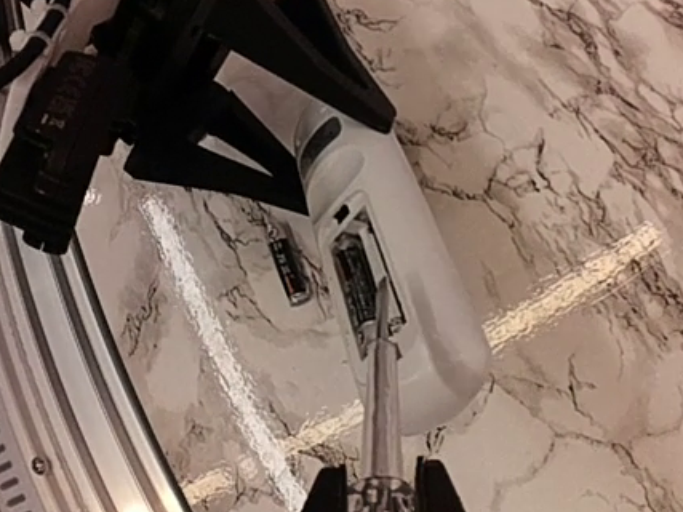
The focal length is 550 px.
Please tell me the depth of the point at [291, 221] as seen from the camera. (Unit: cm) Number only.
27.8

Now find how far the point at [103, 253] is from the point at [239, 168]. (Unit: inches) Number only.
5.1

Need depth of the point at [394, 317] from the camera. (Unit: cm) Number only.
15.3

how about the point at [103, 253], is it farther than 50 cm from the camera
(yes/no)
No.

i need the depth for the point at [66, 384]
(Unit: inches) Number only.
11.1

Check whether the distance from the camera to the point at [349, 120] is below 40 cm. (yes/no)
Yes.

